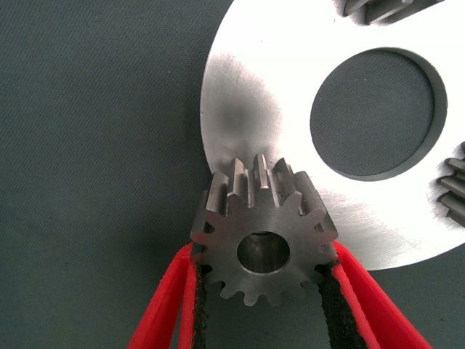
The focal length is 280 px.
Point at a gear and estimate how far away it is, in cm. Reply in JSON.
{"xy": [270, 243], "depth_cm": 8.9}
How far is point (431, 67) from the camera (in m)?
0.10
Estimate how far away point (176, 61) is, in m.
0.11
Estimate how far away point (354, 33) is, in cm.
9.8
